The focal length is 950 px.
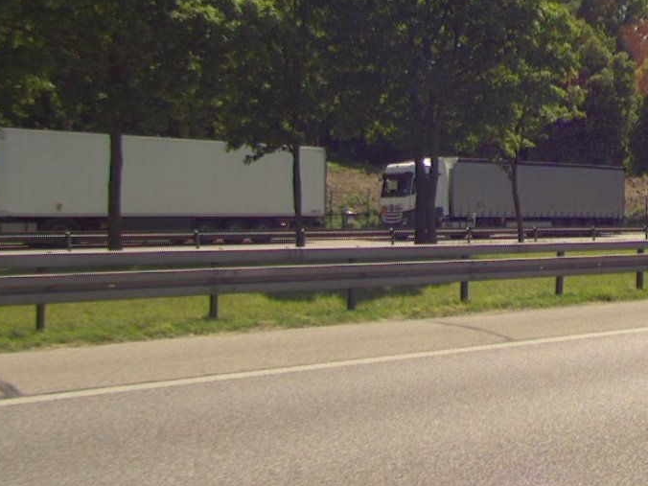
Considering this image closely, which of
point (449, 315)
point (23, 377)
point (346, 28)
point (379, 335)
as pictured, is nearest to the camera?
point (23, 377)

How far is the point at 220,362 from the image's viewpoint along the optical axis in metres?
9.44

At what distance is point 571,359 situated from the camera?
9.00 meters

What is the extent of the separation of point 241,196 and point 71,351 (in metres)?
29.9

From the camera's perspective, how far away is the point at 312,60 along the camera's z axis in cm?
2757

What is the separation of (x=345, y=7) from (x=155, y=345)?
1458 centimetres

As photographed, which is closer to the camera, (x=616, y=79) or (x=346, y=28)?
(x=346, y=28)

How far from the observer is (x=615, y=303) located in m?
14.4

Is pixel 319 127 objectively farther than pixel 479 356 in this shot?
Yes

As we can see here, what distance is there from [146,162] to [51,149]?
3.42 meters

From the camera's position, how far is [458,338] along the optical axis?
35.2 ft

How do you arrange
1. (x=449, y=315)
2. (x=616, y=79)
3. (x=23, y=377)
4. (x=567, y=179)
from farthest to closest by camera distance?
1. (x=616, y=79)
2. (x=567, y=179)
3. (x=449, y=315)
4. (x=23, y=377)

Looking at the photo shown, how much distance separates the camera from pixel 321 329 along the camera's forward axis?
1183 centimetres

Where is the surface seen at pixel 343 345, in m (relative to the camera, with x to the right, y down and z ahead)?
(0.25, 1.06, 10.45)

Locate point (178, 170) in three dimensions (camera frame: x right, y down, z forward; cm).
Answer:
(-536, -273, 3860)

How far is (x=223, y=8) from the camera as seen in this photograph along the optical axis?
66.2 feet

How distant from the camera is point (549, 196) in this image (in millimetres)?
50794

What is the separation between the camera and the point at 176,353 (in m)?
10.2

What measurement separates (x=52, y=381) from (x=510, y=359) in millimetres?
4022

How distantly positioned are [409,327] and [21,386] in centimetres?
480

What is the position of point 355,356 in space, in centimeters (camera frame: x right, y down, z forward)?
(33, 108, 961)

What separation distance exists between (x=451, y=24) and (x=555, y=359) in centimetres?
1627

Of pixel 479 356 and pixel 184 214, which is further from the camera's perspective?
pixel 184 214
